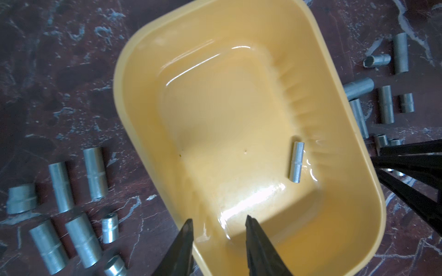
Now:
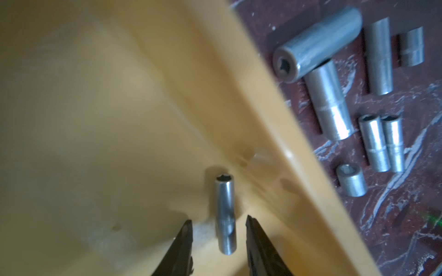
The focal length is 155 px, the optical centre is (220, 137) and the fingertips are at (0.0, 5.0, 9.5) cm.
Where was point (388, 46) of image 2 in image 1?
[390, 99]
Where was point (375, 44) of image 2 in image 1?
[383, 97]
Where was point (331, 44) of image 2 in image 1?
[358, 91]
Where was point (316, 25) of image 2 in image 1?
[351, 82]
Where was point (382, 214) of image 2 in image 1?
[391, 209]
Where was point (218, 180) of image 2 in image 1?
[298, 140]
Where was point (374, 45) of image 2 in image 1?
[382, 97]
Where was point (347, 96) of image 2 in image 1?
[367, 121]
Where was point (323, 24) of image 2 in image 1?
[355, 83]
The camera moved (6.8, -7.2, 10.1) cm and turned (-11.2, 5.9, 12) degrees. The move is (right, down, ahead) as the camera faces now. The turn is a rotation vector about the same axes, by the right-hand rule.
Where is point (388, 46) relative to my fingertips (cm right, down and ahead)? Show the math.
Same point in image 1: (390, 99)
Lens distortion: small
With the camera's turn undone = (390, 99) rotated by (11.2, -5.9, -12) degrees = (357, 37)
Disparity in x = 357 − 388 = -31 px
Pixels from centre = 357 − 220 = 137 px
Depth = (focal length × move right − pixels from centre × move ahead) / disparity = (155 × 6.8 − 137 × 10.1) / (-31) = (1054 − 1383.7) / (-31) = -329.7 / (-31) = 10.6 cm
Right of the camera ≈ 11.5 cm
Down from the camera ≈ -5.9 cm
From the fingertips = (right, down, depth) − fingertips = (11.5, -5.9, 10.6) − (0.0, 5.0, 9.5) = (11.5, -10.9, 1.1) cm
If I closed now, would that point be between the fingertips? no
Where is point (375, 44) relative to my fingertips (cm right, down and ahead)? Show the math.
Same point in image 1: (383, 97)
Lens distortion: small
With the camera's turn undone = (383, 97) rotated by (11.2, -5.9, -12) degrees = (351, 36)
Disparity in x = 351 − 375 = -24 px
Pixels from centre = 351 − 220 = 131 px
Depth = (focal length × move right − pixels from centre × move ahead) / disparity = (155 × 6.8 − 131 × 10.1) / (-24) = (1054 − 1323.1) / (-24) = -269.1 / (-24) = 11.2 cm
Right of the camera ≈ 11.2 cm
Down from the camera ≈ -6.3 cm
From the fingertips = (right, down, depth) − fingertips = (11.2, -6.3, 11.2) − (0.0, 5.0, 9.5) = (11.2, -11.3, 1.7) cm
If I closed now, would that point be between the fingertips? no
